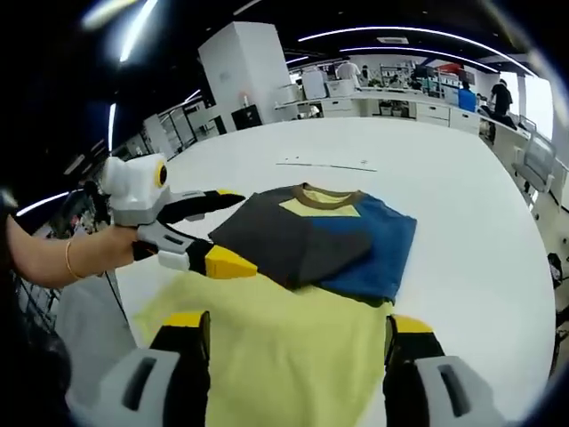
Length of the straight line joining the surface at (237, 231) and the surface at (279, 137) (centimeters)? Round it. 63 centimeters
Length of the straight line joining the surface at (156, 250) and the surface at (164, 146) (centimeters)? Round it. 669 centimeters
Length of the straight line joining the surface at (242, 166) and the surface at (354, 141) (centimeters)? Round it. 39 centimeters
How far away does the surface at (279, 137) sit from the point where this was shot (centimeters)? Round it. 79 centimeters
what is distance of the surface at (340, 69) to the camera
Use centimeters. Round it. 304 centimeters
